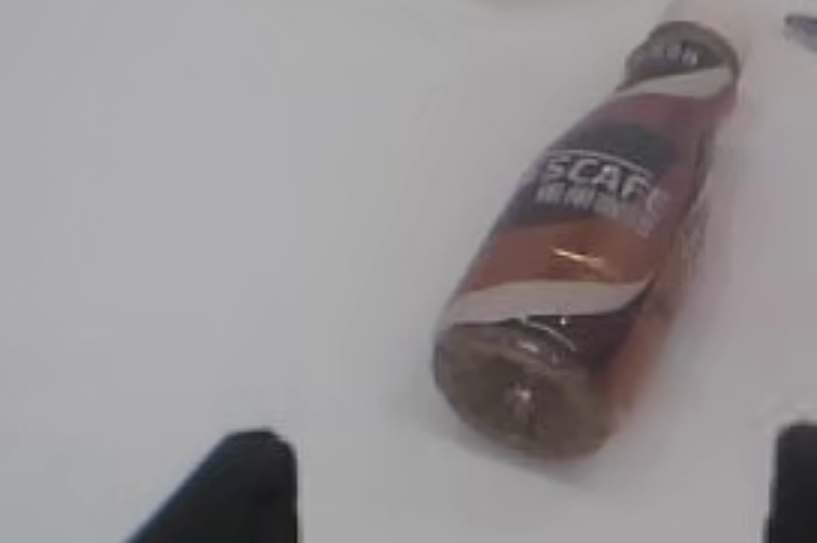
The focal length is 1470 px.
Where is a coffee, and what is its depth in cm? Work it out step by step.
Location: (590, 277)
Edge pixels: (522, 184), (686, 278)
Apparent size = sqrt((686 - 522)^2 + (278 - 184)^2) = 189 px
True size: about 5.4 cm
Distance from the camera = focal length * true size / apparent size = 1470 * 5.4 / 189 = 42.0 cm
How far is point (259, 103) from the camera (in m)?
0.523
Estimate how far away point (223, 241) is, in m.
0.481
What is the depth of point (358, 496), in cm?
41.8
